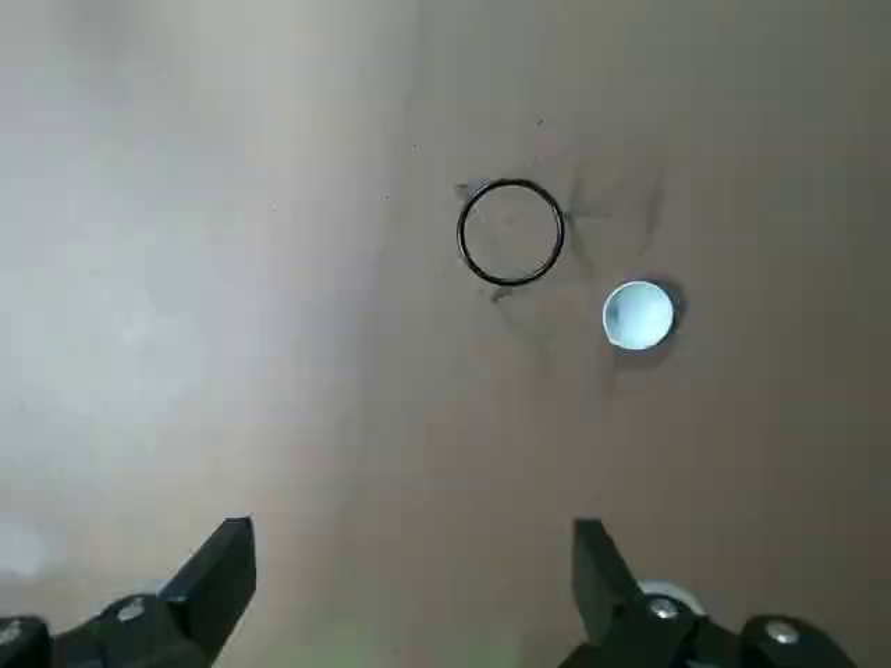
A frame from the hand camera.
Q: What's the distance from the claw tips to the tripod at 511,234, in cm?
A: 41.3
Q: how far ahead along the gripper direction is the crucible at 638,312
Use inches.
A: 15.0
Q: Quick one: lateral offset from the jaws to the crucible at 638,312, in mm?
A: right by 195
